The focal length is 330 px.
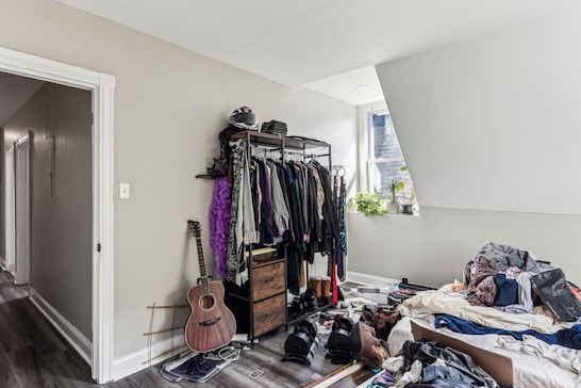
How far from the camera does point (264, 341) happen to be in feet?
9.31

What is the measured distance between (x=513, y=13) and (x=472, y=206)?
6.52ft

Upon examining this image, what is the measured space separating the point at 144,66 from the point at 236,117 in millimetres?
810

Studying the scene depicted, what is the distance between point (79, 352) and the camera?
268 cm

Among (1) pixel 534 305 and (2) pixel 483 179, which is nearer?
(1) pixel 534 305

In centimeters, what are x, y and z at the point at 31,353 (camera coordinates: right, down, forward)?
(-212, 130, 267)

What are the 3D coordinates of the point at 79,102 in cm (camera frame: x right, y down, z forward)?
(-180, -78, 278)

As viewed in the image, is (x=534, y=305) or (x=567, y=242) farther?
(x=567, y=242)

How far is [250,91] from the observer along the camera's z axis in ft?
10.9

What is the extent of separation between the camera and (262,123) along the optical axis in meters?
3.49

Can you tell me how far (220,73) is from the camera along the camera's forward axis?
305cm

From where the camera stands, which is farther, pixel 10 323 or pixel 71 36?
pixel 10 323

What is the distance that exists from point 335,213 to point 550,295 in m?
1.90

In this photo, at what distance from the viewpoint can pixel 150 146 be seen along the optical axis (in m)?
2.53

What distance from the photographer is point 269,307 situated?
289 cm

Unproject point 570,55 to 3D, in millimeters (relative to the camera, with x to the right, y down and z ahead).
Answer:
(1998, -983, 2339)

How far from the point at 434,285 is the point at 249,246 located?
8.05 feet

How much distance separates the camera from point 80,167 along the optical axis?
9.18 feet

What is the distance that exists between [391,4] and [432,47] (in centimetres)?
83

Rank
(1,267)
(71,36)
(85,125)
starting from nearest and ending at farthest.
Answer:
1. (71,36)
2. (85,125)
3. (1,267)

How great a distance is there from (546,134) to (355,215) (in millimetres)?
2416

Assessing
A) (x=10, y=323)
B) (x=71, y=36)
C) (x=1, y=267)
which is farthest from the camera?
(x=1, y=267)

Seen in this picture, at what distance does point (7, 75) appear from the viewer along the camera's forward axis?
326cm
